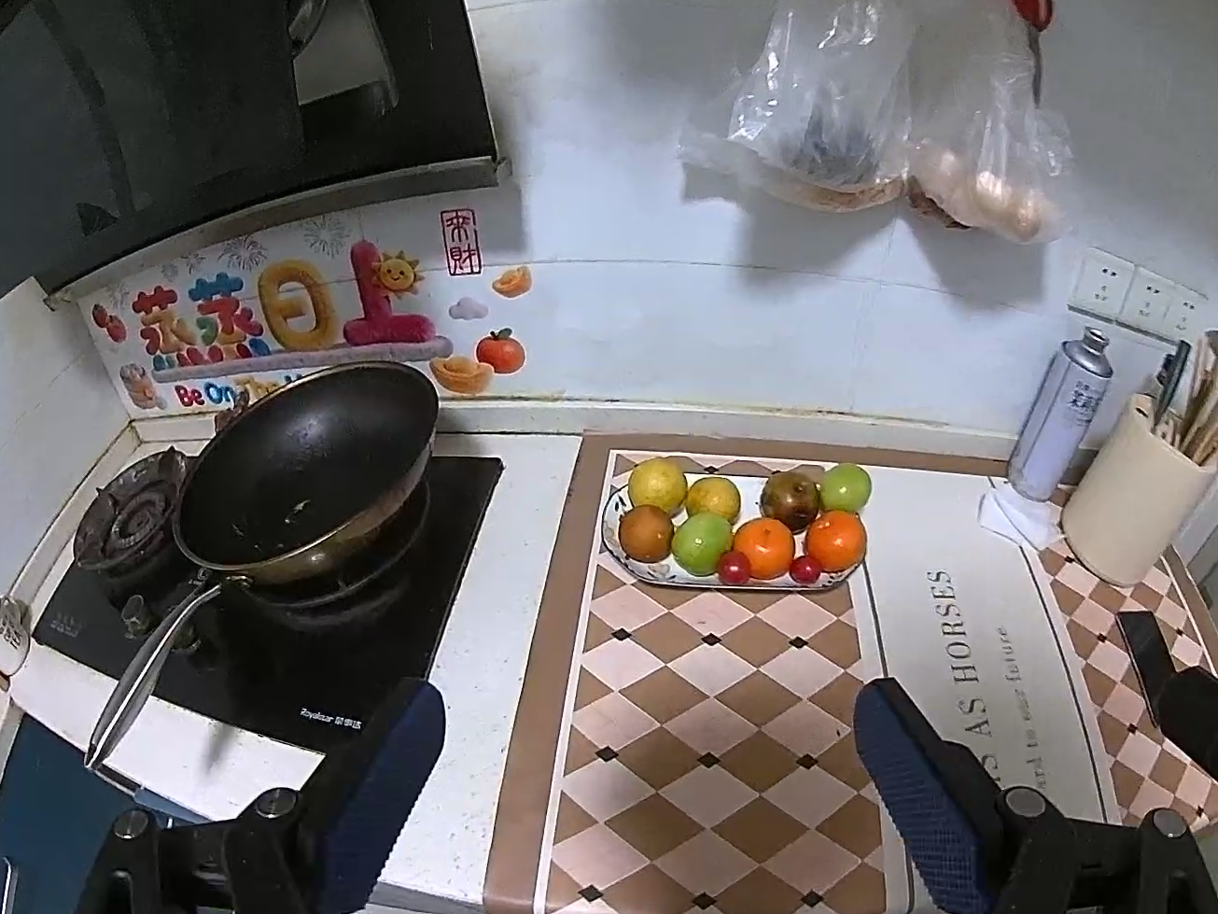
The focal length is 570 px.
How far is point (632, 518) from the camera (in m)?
0.543
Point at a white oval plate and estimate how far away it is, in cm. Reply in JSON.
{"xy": [660, 573], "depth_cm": 55.2}
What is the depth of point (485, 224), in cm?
53.8
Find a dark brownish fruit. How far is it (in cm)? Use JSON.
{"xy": [790, 498], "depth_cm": 55.5}
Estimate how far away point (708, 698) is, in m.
0.473
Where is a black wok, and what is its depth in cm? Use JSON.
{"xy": [307, 476], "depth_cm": 57.3}
